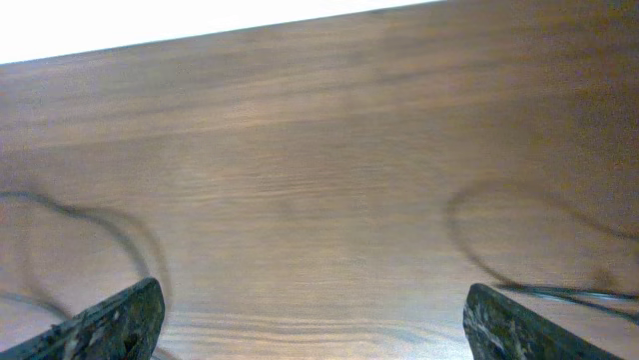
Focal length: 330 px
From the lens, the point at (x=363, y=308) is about 0.38 meters away.
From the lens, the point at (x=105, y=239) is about 0.44 meters away.
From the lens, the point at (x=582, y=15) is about 0.40 meters away.
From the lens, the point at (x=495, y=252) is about 0.37 meters away.
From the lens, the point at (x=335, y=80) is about 0.44 meters away.
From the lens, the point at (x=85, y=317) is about 0.07 meters away.
